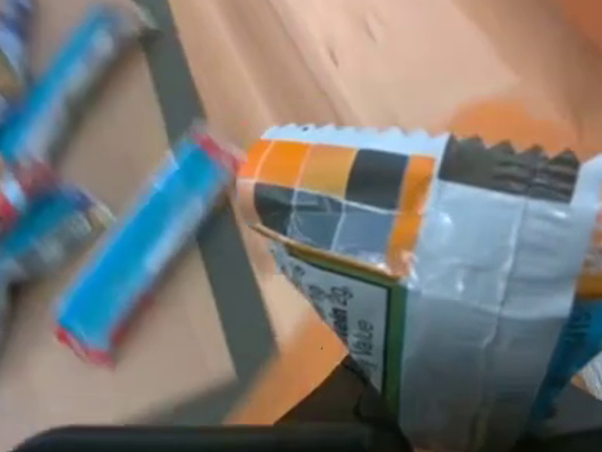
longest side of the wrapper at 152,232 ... 13.2 centimeters
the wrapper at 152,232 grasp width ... 3.2 centimeters
